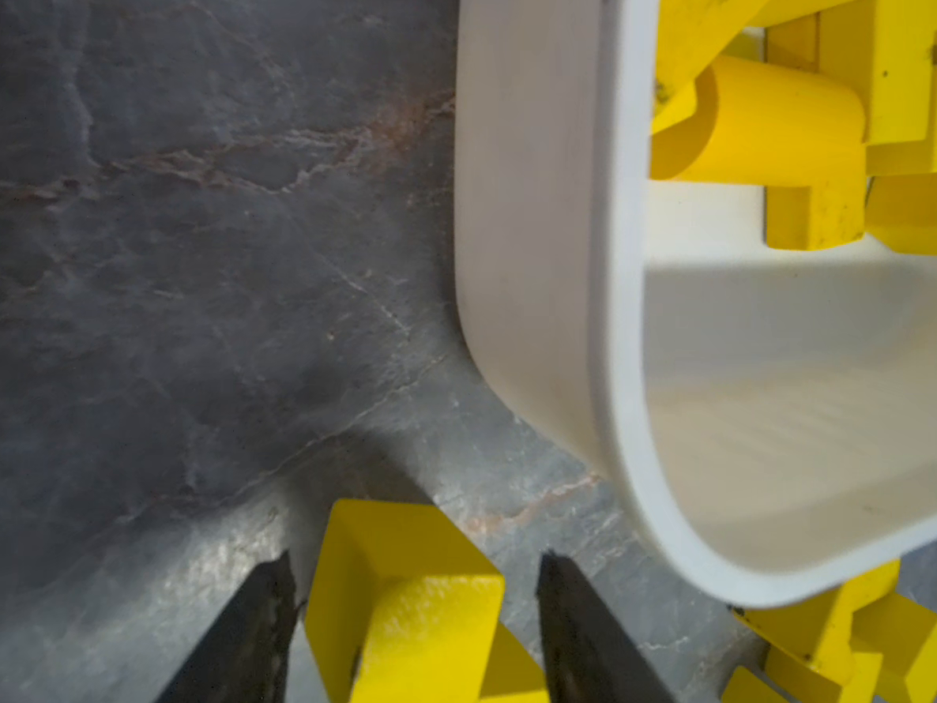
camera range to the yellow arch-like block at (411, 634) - 4.0 inches
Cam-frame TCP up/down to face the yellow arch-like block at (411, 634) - down
